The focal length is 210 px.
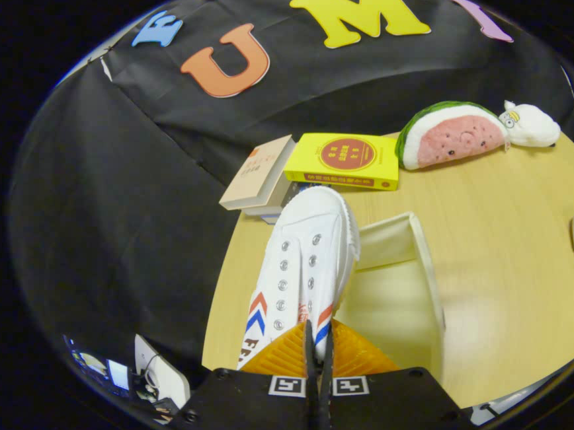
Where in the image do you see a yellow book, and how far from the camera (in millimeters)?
(344, 160), 478 millimeters

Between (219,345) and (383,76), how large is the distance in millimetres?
970

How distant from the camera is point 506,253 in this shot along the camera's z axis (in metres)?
0.200

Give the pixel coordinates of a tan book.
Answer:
(256, 174)

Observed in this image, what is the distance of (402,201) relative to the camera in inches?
16.05

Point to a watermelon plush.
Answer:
(450, 134)

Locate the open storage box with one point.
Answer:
(418, 275)

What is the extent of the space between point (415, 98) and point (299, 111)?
401mm

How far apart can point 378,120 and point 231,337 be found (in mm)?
846

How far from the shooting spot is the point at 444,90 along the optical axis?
429 mm

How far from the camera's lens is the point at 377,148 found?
479 millimetres

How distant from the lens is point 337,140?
0.528m

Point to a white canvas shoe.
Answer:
[303,261]

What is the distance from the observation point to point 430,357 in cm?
18.0

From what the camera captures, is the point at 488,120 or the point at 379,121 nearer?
the point at 488,120

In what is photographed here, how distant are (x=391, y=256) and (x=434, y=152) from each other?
287mm

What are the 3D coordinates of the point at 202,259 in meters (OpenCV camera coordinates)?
(-0.383, 0.220, 0.880)

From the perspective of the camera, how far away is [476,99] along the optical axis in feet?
1.272

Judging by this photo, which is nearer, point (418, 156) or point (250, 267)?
point (418, 156)

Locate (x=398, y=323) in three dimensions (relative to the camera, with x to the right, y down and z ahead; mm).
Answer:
(159, 189, 246)

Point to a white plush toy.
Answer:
[530, 125]

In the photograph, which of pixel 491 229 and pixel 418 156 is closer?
pixel 491 229

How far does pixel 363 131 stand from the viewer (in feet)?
2.163
